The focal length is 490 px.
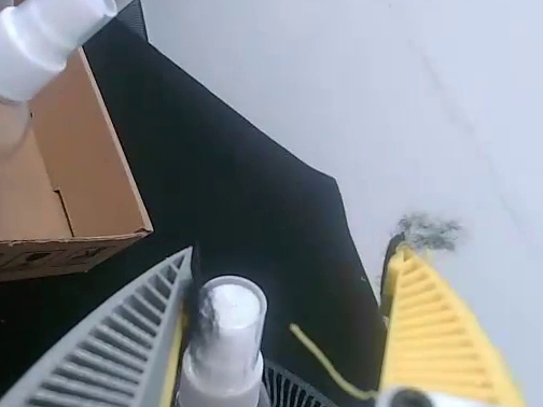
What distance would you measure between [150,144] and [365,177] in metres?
0.38

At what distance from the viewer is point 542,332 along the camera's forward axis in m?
0.62

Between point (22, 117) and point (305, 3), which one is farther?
point (305, 3)

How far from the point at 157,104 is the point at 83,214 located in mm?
227

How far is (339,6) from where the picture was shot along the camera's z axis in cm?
70.9

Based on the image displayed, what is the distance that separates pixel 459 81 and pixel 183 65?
20.68 inches

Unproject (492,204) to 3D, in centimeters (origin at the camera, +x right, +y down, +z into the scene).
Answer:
(27.9, 0.0, 62.9)

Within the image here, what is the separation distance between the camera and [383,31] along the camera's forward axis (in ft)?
2.22

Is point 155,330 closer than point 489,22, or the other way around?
point 155,330

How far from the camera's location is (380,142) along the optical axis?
2.292 feet

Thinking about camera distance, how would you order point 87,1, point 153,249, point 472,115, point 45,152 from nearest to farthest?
point 87,1 → point 45,152 → point 153,249 → point 472,115

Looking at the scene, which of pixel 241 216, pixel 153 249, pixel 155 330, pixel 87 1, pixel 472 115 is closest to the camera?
pixel 155 330

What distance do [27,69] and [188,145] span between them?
0.35 m

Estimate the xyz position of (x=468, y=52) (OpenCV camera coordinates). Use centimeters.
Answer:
(24.5, -18.9, 61.8)

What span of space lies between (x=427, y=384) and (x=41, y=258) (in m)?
0.21

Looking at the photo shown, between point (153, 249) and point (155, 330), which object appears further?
point (153, 249)

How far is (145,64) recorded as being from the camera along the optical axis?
1.713ft

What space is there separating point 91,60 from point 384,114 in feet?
1.35

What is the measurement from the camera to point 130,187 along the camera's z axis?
0.28 metres

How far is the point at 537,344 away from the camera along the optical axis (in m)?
0.63

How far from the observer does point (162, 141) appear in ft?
1.52

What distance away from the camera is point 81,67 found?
0.30m

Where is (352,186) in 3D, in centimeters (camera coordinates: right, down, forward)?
(12.2, -2.5, 73.8)
